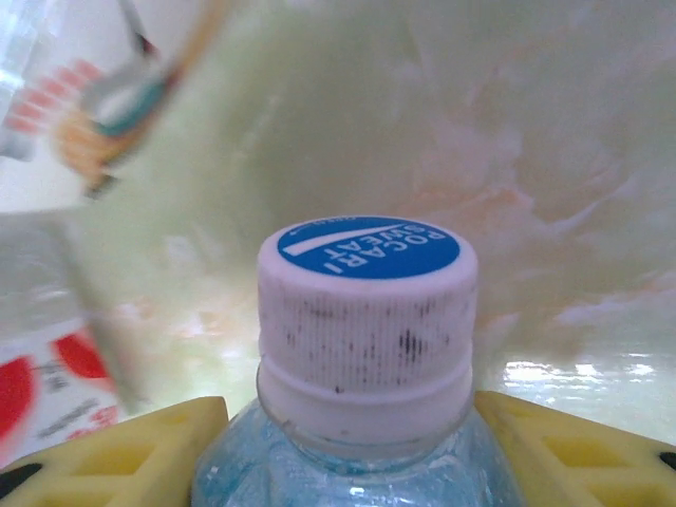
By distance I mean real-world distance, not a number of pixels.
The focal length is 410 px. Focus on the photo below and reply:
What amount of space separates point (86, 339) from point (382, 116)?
134 millimetres

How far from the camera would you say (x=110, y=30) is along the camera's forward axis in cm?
7.6

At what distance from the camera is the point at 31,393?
0.129 meters

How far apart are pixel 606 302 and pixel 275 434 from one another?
0.085 metres

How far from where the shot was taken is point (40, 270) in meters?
0.170

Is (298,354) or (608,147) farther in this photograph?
(608,147)

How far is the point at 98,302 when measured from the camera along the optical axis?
0.163m

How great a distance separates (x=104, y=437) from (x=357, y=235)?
59mm

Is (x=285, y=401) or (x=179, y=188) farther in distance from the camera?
(x=179, y=188)

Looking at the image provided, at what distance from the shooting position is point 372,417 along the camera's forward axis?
6.6 cm

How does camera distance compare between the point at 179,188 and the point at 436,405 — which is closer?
the point at 436,405

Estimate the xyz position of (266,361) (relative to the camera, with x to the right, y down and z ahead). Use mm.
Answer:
(-13, 19, 72)

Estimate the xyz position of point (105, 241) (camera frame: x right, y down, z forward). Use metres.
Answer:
(-0.089, -0.005, 0.153)

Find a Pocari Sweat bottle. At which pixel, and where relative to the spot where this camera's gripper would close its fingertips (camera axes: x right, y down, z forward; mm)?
[364,306], offset (2, -29, -30)

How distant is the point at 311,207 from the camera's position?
12.2 centimetres

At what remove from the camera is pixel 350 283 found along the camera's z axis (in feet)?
0.208

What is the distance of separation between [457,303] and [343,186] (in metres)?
0.059

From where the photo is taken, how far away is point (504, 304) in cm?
11.0
